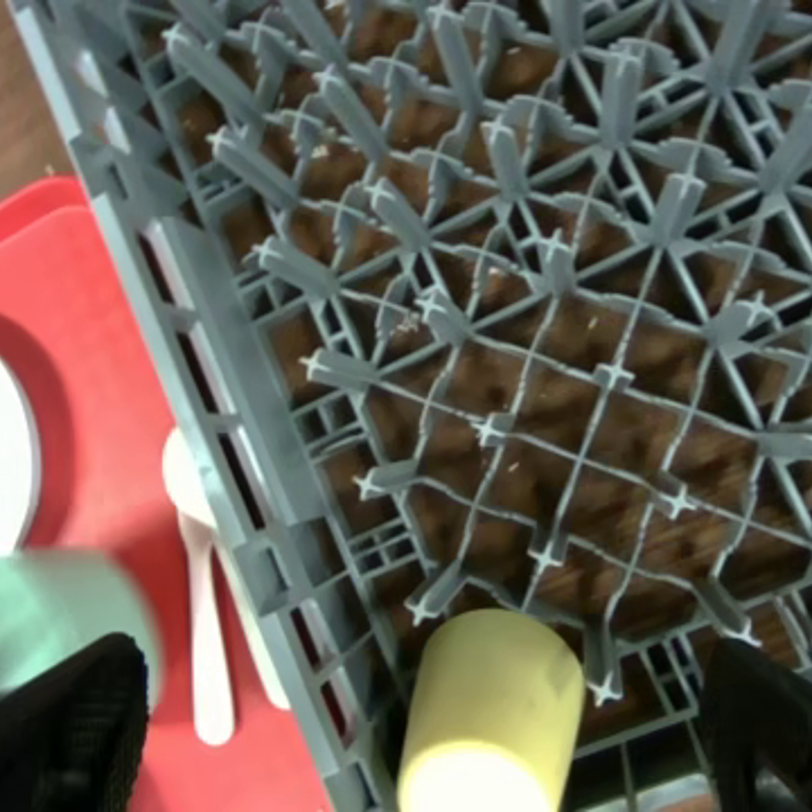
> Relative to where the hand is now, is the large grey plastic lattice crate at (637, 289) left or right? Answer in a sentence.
To line up with the large grey plastic lattice crate at (637, 289), the gripper must shift right.
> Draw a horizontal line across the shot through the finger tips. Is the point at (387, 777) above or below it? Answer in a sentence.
The point at (387, 777) appears below the finger tips in the shot.
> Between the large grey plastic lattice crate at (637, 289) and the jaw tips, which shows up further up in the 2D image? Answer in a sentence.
In the 2D image, the large grey plastic lattice crate at (637, 289) appears further up.
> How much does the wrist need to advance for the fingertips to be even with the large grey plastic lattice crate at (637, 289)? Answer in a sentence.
The axial distance from the jaws to the large grey plastic lattice crate at (637, 289) is 27.1 cm.
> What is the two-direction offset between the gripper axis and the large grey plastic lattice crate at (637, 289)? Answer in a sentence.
The in-plane displacement from the gripper axis to the large grey plastic lattice crate at (637, 289) amounts to 10.2 cm to the right and 2.4 cm down.
